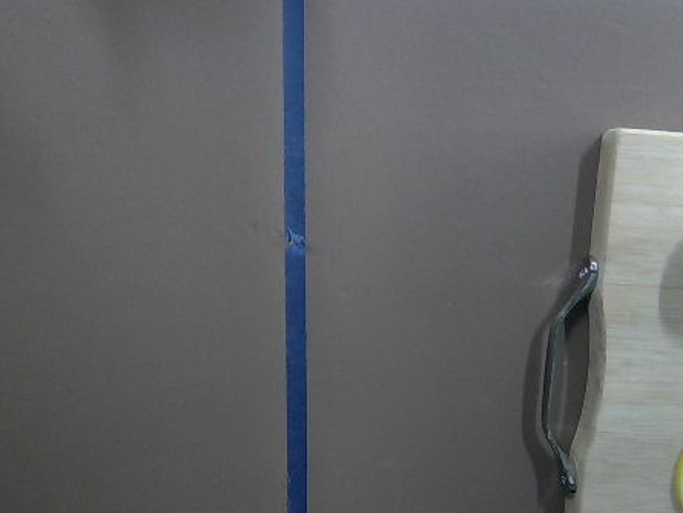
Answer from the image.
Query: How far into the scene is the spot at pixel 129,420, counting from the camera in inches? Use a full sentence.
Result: The spot at pixel 129,420 is at a depth of 13.7 in.
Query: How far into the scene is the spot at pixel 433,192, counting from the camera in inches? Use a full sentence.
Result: The spot at pixel 433,192 is at a depth of 13.5 in.
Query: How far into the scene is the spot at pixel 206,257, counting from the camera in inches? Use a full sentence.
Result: The spot at pixel 206,257 is at a depth of 13.5 in.
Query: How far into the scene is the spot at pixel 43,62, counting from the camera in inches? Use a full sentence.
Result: The spot at pixel 43,62 is at a depth of 13.0 in.
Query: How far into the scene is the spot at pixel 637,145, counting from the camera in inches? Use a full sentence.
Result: The spot at pixel 637,145 is at a depth of 13.1 in.
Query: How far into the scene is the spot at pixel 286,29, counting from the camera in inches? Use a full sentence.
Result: The spot at pixel 286,29 is at a depth of 13.1 in.
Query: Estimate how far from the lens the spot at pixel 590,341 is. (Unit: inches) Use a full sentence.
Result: From the viewpoint of this photo, the spot at pixel 590,341 is 13.8 in away.
